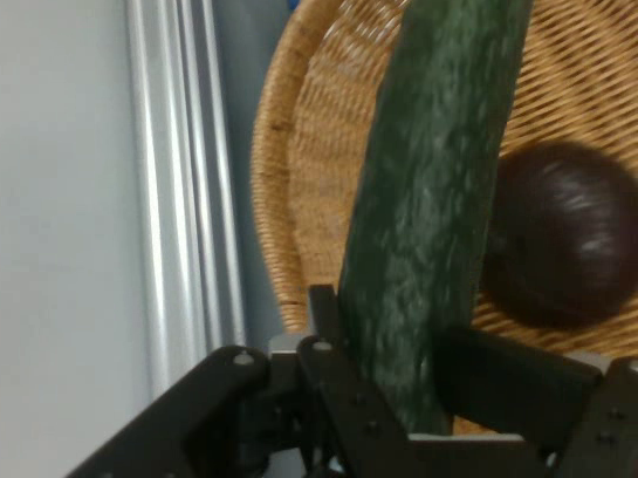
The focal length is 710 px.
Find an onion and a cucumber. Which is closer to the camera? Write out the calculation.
Onion: at (562, 234), depth ≈ 29.1 cm
Cucumber: at (439, 185), depth ≈ 16.1 cm
Compare the depths: 16.1 < 29.1
Closer: cucumber
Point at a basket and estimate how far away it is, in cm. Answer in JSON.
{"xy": [293, 150], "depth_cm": 38.7}
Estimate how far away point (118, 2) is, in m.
0.66
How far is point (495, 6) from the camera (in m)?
0.17
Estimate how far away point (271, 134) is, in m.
0.38
